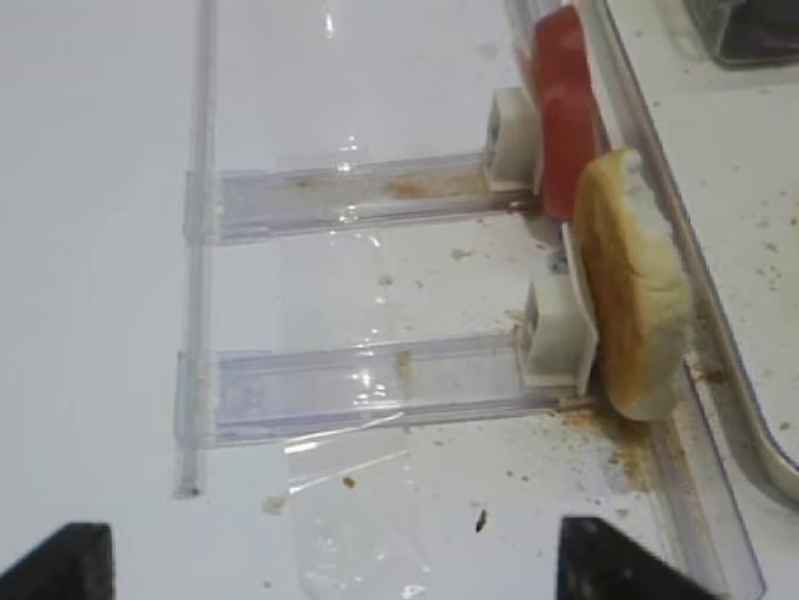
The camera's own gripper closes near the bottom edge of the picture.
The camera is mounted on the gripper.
sideways alignment to the tomato slice: Right: 9.1 centimeters.
the tomato slice distance along gripper axis: 24.6 centimeters.
Up/down (gripper camera) from the tool axis to the tomato slice: Up.
